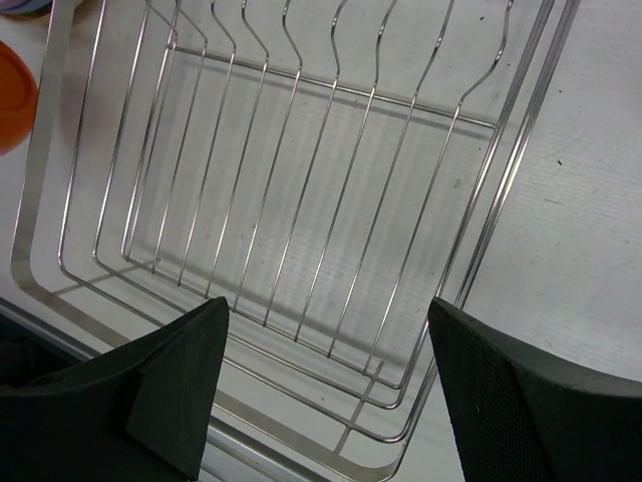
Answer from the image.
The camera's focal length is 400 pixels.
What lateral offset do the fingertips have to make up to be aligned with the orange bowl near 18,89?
27.6 cm to the left.
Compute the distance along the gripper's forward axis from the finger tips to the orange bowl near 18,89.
About 24.8 cm.
